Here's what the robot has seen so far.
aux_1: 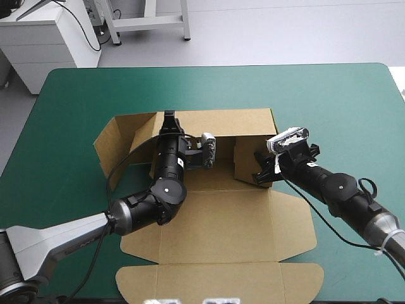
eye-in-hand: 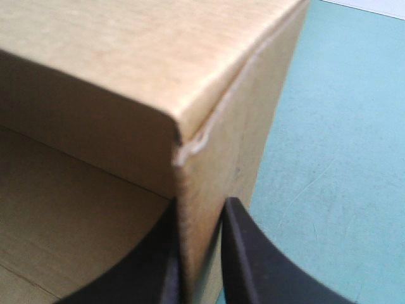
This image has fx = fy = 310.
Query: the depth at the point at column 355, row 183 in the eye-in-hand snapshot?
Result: 0.281 m.
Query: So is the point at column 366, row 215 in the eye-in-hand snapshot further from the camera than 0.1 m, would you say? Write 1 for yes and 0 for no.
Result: 1
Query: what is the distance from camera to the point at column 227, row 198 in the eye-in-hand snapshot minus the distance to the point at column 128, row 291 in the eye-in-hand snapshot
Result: 0.049 m.
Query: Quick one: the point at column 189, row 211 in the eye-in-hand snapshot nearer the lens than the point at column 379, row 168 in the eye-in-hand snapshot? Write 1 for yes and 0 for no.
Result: 1
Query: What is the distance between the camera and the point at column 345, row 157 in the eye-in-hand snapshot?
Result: 0.299 m.
